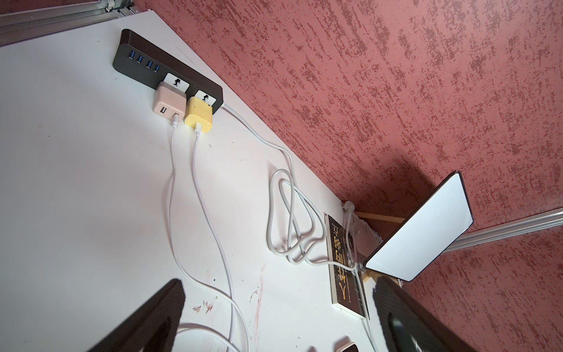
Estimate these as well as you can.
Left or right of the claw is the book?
right
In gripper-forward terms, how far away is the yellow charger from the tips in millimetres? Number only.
281
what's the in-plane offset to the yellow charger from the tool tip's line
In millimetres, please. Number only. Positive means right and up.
-137, 28
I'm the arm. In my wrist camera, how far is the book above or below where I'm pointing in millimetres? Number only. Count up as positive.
-337
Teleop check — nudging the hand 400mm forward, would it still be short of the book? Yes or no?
No.
